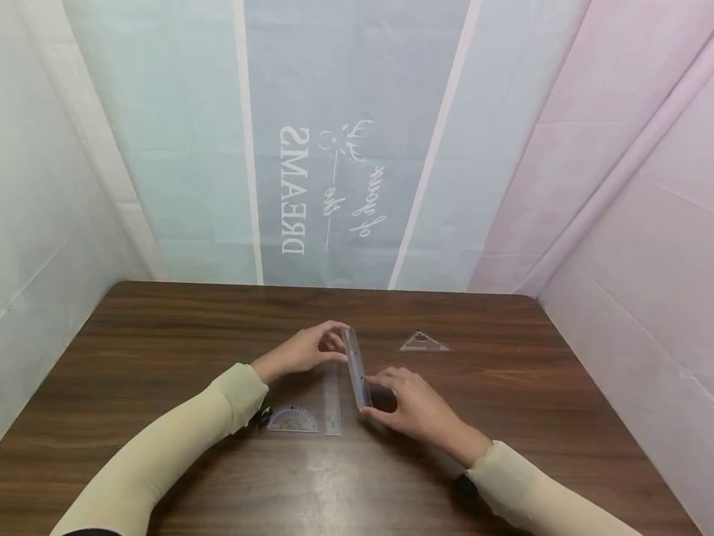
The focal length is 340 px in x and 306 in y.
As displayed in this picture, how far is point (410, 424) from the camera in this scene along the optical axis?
0.489m

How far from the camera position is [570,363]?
726 millimetres

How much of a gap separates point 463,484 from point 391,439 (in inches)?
4.39

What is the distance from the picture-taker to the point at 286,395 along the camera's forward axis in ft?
1.943

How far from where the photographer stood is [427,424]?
48.0cm

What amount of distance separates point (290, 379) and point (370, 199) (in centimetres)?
40.3

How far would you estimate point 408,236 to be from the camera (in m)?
0.729

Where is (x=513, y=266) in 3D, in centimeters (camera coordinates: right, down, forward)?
(34.0, -0.4, 81.8)

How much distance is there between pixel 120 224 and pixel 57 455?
0.442m

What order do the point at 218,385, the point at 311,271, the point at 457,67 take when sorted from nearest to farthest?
the point at 218,385
the point at 457,67
the point at 311,271

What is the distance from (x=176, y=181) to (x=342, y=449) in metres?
0.581

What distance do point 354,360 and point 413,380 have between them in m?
0.117

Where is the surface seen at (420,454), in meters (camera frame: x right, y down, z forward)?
(0.094, 0.314, 0.541)

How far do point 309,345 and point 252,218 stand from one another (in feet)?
0.973

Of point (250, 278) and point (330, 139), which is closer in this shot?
point (330, 139)

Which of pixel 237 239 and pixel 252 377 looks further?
pixel 237 239

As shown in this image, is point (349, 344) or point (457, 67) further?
point (349, 344)

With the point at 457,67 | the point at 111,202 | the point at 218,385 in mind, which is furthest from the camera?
the point at 111,202

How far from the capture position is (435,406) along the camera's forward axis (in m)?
0.497

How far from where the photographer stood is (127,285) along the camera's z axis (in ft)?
2.464

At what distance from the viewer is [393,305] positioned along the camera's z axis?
811mm

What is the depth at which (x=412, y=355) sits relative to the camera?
2.247ft

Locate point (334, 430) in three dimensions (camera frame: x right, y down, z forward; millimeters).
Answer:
(-37, 287, 547)
